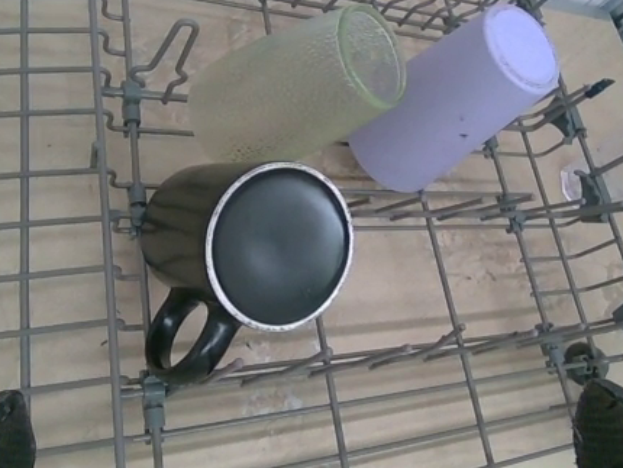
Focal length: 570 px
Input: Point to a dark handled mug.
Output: (255, 248)
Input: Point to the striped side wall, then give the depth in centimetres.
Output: not found
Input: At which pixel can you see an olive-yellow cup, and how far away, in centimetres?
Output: (300, 84), 29.3 cm
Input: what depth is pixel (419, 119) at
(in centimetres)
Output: 36.3 cm
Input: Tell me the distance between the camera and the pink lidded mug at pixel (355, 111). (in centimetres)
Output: can't see any pink lidded mug
